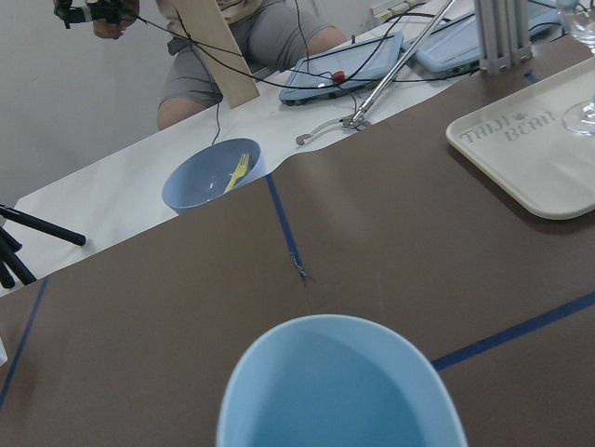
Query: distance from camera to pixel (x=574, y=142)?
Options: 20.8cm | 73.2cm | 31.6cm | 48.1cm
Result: 48.1cm
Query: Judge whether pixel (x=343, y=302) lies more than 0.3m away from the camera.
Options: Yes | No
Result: Yes
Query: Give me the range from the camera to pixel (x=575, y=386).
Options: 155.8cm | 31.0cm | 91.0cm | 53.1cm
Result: 31.0cm
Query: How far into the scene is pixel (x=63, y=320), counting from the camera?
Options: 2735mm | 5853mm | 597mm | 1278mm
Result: 597mm
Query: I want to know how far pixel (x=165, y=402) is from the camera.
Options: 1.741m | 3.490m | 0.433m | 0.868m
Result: 0.433m
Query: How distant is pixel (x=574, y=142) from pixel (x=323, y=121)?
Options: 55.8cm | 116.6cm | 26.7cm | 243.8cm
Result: 55.8cm
